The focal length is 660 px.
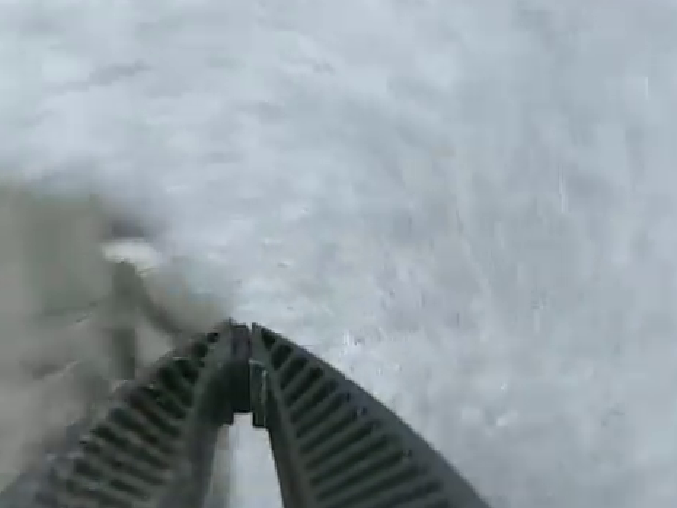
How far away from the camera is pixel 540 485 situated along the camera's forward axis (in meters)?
0.229

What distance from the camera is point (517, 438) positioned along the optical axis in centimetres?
23.0

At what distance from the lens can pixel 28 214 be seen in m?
0.202

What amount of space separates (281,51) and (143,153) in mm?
60

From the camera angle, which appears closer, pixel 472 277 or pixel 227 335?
pixel 227 335

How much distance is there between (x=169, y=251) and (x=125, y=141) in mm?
39

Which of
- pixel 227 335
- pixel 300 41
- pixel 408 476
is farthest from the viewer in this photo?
pixel 300 41

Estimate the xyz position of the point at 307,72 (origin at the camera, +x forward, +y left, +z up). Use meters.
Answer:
(0.232, 0.011, 0.064)

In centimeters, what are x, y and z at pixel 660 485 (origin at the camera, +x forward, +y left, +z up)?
(24.0, -11.2, -8.1)

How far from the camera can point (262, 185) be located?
0.733 ft

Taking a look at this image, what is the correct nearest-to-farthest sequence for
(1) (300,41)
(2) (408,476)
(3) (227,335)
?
(2) (408,476) < (3) (227,335) < (1) (300,41)

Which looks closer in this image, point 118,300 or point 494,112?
point 118,300

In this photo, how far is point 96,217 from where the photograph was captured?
20.7cm

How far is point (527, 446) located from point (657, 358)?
60 millimetres

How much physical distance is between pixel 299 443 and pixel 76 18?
17.6cm

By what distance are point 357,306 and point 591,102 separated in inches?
4.72

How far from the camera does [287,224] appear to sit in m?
0.224

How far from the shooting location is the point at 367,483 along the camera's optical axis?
0.091 m

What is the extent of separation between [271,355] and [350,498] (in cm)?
4.0

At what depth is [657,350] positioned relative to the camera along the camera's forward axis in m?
0.249

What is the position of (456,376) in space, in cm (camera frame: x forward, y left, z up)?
(22.9, -4.0, -4.2)

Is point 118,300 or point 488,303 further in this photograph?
point 488,303

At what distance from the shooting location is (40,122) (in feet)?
0.685
